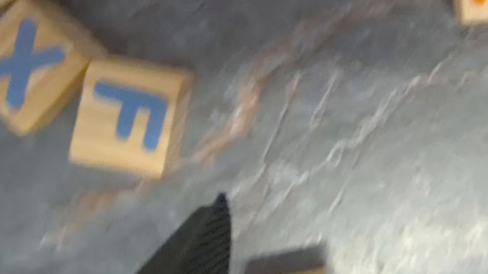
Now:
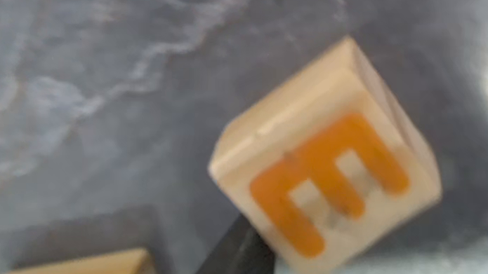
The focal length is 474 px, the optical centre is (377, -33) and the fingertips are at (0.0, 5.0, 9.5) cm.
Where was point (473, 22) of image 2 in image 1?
out of view
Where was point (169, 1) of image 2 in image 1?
[347, 118]
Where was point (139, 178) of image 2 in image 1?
[323, 222]
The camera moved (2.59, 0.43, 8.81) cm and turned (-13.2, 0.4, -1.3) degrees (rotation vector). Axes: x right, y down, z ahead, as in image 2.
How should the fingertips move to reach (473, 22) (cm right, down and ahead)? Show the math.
Same point in image 1: out of view, so can't triangulate
Depth by eye: about 9.2 cm
Right of the camera = (x - centre x) * depth / focal length = (473 - 377) * 9.2 / 474 = 1.9 cm
Down from the camera = (y - centre y) * depth / focal length = (22 - (-33)) * 9.2 / 474 = 1.1 cm
From the fingertips = (right, down, depth) - fingertips = (1.9, 1.1, 9.2) - (0.0, 5.0, 9.5) = (1.9, -3.9, -0.3) cm
Between the fingers? no
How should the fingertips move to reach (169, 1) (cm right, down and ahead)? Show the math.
Same point in image 1: (347, 118)
Lens distortion: small
Corrected for the turn = (347, 118) rotated by (13.2, -0.4, 1.3) degrees = (343, 3)
Disparity in x = 343 - 169 = 174 px
Pixels from centre = 343 - 377 = -34 px
Depth = (focal length * move right - pixels from centre * move ahead) / disparity = (474 * 2.59 - (-34) * 8.81) / 174 = (1227.66 - (-299.54)) / 174 = 1527.2 / 174 = 8.8 cm
Right of the camera = (x - centre x) * depth / focal length = (169 - 377) * 8.8 / 474 = -3.9 cm
Down from the camera = (y - centre y) * depth / focal length = (1 - (-33)) * 8.8 / 474 = 0.6 cm
From the fingertips = (right, down, depth) - fingertips = (-3.9, 0.6, 8.8) - (0.0, 5.0, 9.5) = (-3.9, -4.4, -0.7) cm
Between the fingers? no
